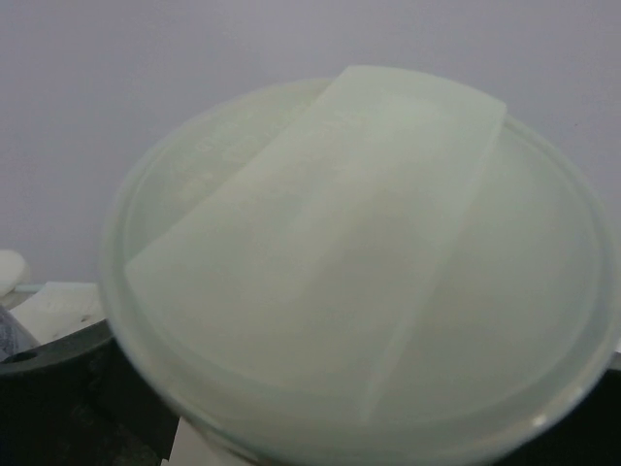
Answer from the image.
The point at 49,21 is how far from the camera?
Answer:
about 23.4 centimetres
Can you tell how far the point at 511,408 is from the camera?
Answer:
about 7.9 centimetres
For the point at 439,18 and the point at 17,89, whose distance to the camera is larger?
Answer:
the point at 17,89
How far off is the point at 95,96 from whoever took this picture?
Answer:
about 26.7 centimetres
